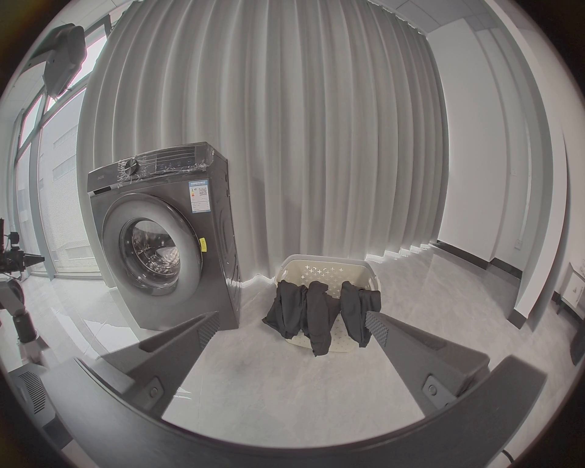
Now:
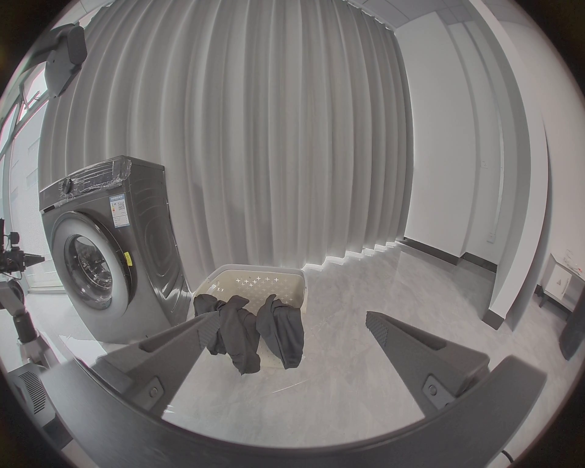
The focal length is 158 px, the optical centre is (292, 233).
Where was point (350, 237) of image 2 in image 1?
[390, 237]
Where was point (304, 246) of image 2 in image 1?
[349, 244]
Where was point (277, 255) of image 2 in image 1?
[326, 251]
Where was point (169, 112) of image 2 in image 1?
[231, 107]
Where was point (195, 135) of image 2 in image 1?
[257, 132]
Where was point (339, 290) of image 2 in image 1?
[382, 286]
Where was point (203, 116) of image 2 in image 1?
[266, 114]
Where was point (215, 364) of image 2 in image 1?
[276, 350]
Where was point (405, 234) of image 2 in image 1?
[438, 237]
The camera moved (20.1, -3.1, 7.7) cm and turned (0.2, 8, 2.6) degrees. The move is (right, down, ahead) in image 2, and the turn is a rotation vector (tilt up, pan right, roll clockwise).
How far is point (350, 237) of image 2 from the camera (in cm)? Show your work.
In image 1: (390, 237)
Lens distortion: too large to triangulate
Depth by eye ≈ 142.2 cm
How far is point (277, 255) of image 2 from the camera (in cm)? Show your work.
In image 1: (326, 251)
Lens distortion: small
Without the rotation = (326, 251) rotated by (-0.2, -8, -2.6) degrees = (304, 250)
Disparity in x = 304 − 277 = 27 px
Pixels from centre = 304 − 292 = 12 px
Depth = (focal length × move right − pixels from centre × move ahead) / disparity = (158 × 20.1 − 12 × 7.7) / 27 = (3175.8 − 92.4) / 27 = 3083.4 / 27 = 114.2 cm
